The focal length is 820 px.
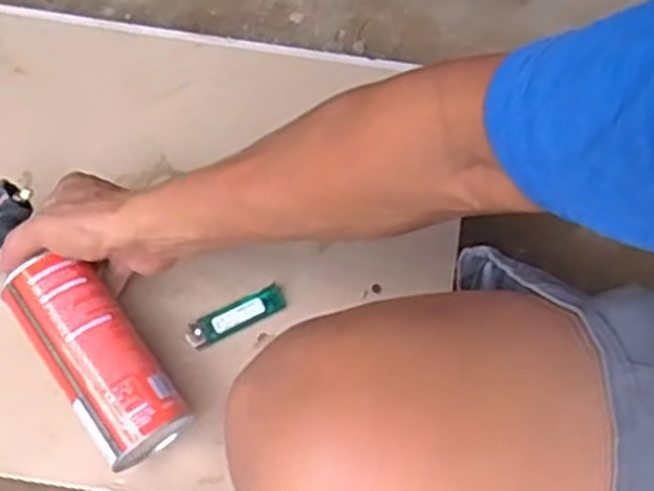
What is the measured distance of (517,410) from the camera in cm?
33.5

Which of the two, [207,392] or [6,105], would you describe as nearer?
[207,392]

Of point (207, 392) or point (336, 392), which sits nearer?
point (336, 392)

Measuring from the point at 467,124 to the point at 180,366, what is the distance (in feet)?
1.180

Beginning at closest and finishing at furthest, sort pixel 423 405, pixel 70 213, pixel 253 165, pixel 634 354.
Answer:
pixel 423 405 < pixel 634 354 < pixel 253 165 < pixel 70 213

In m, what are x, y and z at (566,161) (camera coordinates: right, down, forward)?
(0.102, -0.036, 0.343)

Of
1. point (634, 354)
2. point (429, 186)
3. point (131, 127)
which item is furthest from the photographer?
point (131, 127)

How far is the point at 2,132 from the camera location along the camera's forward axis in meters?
0.781

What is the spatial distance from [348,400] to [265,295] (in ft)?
1.170

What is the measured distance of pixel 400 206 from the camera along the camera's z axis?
44.7cm

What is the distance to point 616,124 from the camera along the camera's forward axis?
0.313m

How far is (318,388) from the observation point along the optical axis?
1.107 ft

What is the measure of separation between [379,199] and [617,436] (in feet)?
0.571

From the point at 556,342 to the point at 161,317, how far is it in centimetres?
39.8

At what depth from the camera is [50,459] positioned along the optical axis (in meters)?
0.649

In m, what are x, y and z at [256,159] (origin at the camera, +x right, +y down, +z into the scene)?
(-0.041, -0.051, 0.489)

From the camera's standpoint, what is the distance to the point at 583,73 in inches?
13.31

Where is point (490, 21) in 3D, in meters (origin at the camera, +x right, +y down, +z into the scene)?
(0.223, -0.305, 1.103)

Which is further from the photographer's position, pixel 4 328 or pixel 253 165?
pixel 4 328

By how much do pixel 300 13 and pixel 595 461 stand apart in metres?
0.888

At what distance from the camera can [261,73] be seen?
0.794m

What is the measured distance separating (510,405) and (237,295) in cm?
38.6

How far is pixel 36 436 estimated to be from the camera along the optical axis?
2.143 ft
